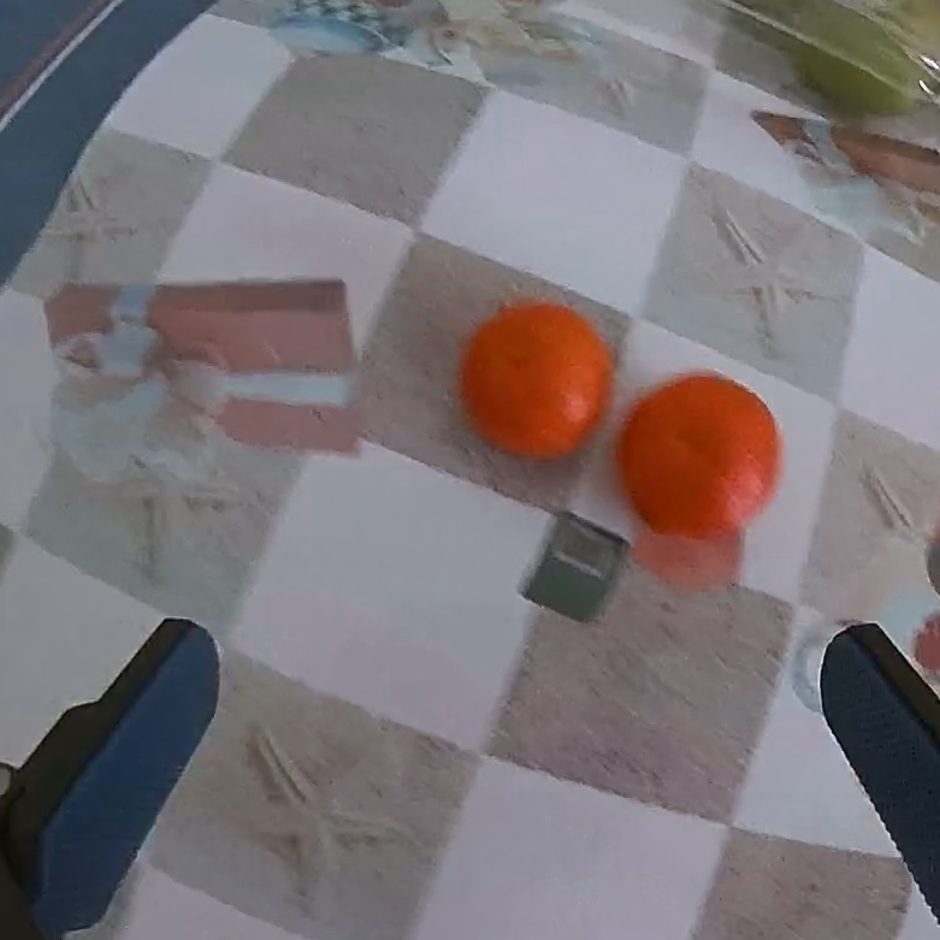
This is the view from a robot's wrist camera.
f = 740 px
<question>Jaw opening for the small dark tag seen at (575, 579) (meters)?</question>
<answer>0.021</answer>
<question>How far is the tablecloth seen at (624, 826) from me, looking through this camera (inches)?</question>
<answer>6.2</answer>
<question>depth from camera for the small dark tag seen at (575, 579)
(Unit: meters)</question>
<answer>0.178</answer>
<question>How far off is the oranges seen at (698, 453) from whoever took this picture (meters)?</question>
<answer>0.161</answer>
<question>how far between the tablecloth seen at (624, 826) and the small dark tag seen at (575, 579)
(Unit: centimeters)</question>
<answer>6.3</answer>
